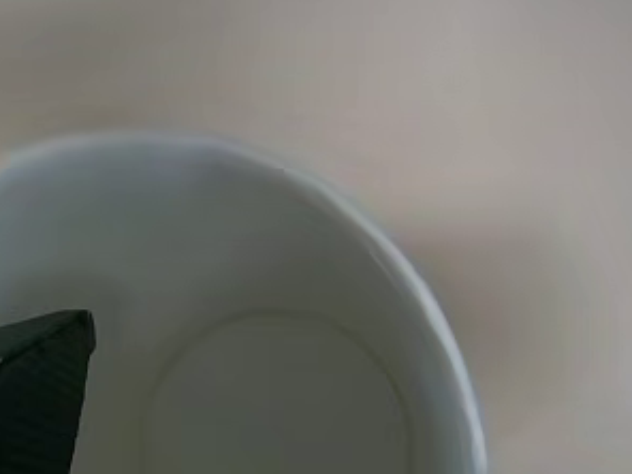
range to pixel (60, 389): 87 mm.
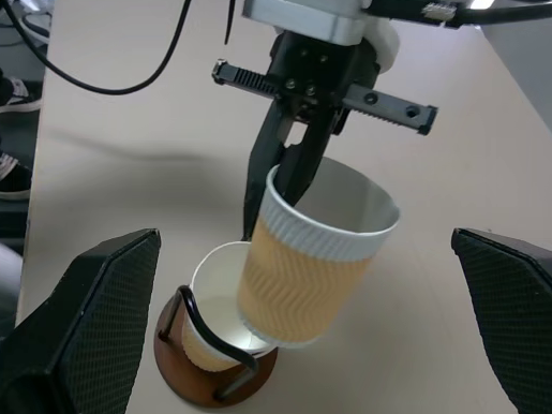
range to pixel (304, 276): 202 mm.
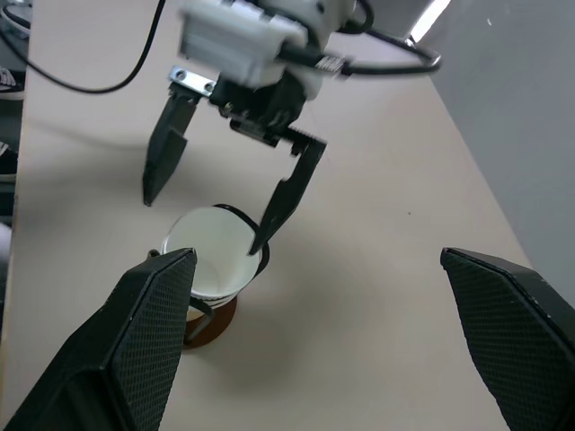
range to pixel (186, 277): 96 mm.
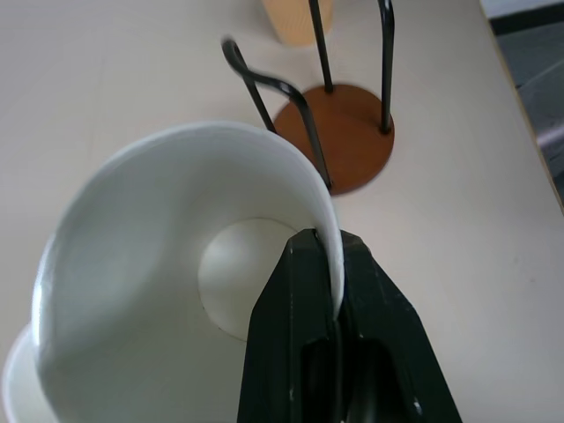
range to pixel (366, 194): 275 mm.
